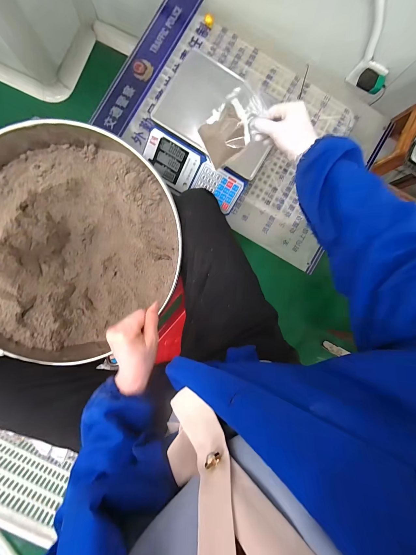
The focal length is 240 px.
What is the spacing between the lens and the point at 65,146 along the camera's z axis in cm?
59.6

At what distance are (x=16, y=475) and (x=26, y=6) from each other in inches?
60.71

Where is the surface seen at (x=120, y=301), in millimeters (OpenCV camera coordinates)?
(-260, 71, 720)

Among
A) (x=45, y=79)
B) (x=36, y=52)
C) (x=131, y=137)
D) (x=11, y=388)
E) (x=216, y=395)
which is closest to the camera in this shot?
(x=216, y=395)

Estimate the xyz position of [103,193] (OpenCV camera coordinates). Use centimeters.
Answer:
(-25.2, -20.4, 58.7)

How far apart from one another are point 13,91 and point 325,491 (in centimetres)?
168.6

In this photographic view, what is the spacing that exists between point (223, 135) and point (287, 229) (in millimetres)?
361

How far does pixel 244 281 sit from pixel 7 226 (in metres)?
0.50

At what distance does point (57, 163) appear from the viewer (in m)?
0.56

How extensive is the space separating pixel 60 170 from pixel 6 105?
3.320 ft

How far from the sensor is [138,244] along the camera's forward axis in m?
0.65

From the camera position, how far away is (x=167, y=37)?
74.3 centimetres

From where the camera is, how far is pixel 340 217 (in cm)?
37.4

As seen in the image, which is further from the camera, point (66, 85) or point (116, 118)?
point (66, 85)

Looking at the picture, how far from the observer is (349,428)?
0.632 feet

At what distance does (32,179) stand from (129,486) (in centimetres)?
60.6

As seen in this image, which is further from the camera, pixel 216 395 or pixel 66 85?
pixel 66 85

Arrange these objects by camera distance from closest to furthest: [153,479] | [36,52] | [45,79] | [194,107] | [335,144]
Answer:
[153,479]
[335,144]
[194,107]
[36,52]
[45,79]

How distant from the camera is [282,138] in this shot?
419 millimetres

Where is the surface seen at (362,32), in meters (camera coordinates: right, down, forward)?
(0.453, -0.721, 0.715)

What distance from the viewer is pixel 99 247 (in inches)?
26.98

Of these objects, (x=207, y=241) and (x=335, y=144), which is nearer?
(x=335, y=144)

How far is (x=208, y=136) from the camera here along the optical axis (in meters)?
0.53
